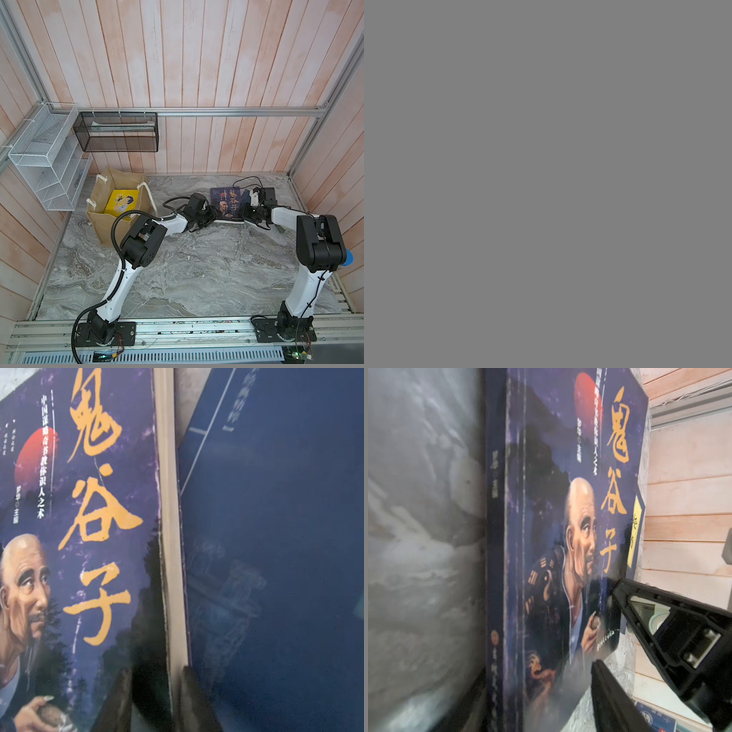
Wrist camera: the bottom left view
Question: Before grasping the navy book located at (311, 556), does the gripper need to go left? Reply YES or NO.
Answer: NO

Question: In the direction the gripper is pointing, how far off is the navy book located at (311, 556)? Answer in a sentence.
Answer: Only counting the approach direction, the navy book located at (311, 556) is forward of the fingertip plane by 11 mm.

